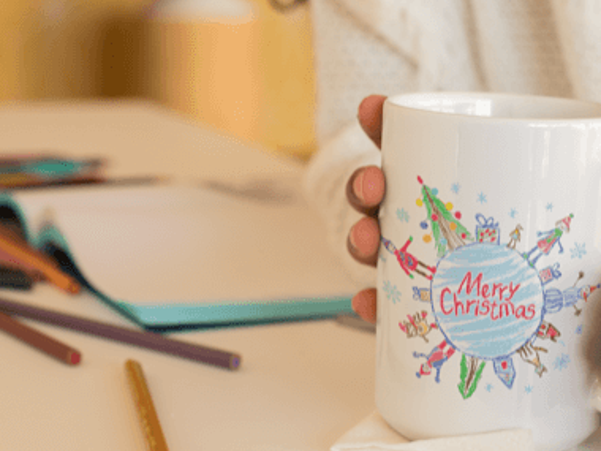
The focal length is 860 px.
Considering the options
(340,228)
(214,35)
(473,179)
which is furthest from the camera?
(214,35)

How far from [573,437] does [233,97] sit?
2.73m

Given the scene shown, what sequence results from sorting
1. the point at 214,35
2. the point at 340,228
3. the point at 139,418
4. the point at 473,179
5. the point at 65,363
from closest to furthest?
the point at 473,179
the point at 139,418
the point at 65,363
the point at 340,228
the point at 214,35

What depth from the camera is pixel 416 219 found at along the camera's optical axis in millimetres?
306

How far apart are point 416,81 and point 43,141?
706mm

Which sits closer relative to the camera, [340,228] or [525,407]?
[525,407]

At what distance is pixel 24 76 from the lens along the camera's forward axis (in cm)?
298

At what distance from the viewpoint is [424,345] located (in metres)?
0.31

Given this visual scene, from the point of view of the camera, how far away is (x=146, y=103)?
5.20 feet

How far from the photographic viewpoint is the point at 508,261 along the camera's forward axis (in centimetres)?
29

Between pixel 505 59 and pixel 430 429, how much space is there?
36cm

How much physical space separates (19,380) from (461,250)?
0.22m

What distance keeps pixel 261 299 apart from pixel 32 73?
2.71 metres

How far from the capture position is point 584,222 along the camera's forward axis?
29cm

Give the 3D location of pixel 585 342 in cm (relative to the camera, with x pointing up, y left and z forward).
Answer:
(-4, -10, 30)

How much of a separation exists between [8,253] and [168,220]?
12 centimetres

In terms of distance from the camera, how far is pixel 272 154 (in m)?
1.06

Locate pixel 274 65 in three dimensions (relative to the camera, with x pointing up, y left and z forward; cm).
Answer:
(61, 10, 332)

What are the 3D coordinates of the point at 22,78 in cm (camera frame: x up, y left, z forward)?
(49, 94, 298)

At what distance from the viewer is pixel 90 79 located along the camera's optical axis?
307cm

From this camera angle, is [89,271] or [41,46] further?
[41,46]

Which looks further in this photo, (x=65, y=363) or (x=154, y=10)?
(x=154, y=10)

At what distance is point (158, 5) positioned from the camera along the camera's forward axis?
9.28 feet
